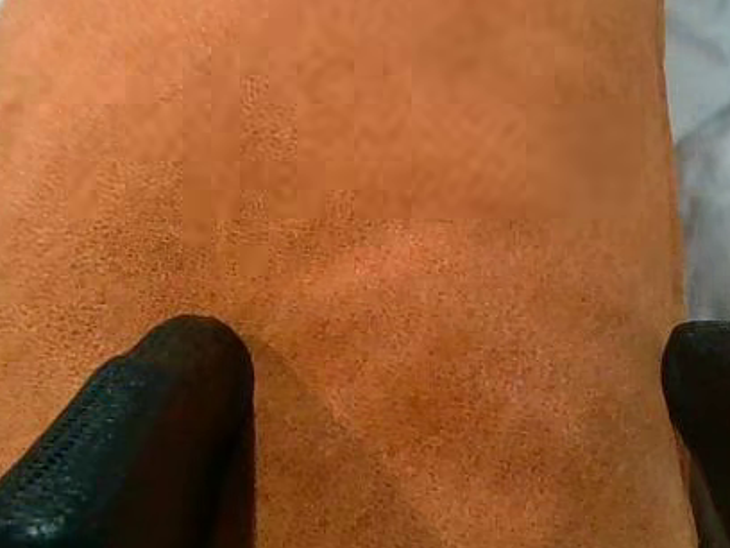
Work out how far the point at (237, 210) is from the camera's viewpoint. Measure in cm. Tell me briefly.
Estimated at 11.9cm.
Is the point at (451, 527) or is the point at (185, 97) the farther one from the camera? Tell me briefly.
The point at (185, 97) is more distant.
Which has the larger depth value, the point at (43, 13) or the point at (553, 27)? Tell me briefly.
The farther one is the point at (43, 13).
How much farther away does the point at (8, 373) sit than the point at (127, 382)? Measure in cm. Tell me briefly.
by 3.8cm
